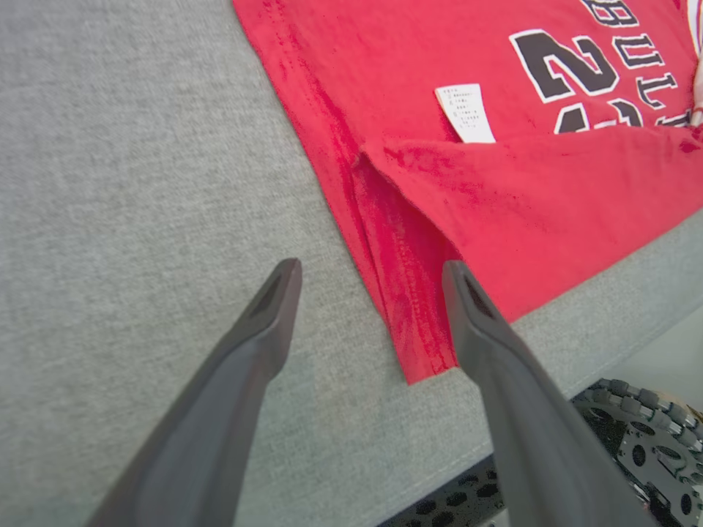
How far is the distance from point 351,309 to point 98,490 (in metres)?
0.10

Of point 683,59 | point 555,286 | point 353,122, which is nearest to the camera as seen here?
point 353,122

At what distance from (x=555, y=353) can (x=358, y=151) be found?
0.15m

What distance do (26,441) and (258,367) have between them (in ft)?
0.28

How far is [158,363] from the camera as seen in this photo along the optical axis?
118 mm

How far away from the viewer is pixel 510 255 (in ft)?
0.56

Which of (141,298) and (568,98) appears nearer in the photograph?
(141,298)

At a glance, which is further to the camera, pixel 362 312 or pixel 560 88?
pixel 560 88

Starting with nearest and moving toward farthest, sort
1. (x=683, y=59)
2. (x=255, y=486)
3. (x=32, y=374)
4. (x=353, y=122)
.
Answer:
(x=32, y=374), (x=255, y=486), (x=353, y=122), (x=683, y=59)

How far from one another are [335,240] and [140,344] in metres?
0.08

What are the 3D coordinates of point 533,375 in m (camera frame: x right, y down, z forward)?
(0.035, 0.022, 0.068)

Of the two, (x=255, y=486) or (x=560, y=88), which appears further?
(x=560, y=88)

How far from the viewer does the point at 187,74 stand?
13.2 centimetres

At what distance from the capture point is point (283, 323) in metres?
0.09

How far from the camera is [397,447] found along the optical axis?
0.489 feet

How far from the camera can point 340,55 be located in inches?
6.10

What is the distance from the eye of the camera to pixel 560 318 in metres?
0.19

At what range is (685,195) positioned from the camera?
0.762ft

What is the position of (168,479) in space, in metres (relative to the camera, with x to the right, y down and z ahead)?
(-0.029, 0.034, 0.057)

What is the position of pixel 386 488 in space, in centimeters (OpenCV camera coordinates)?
(1.4, 9.3, 14.7)

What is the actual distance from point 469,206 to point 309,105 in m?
0.08

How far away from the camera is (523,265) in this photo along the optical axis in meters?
0.17

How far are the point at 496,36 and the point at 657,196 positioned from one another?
0.15 metres
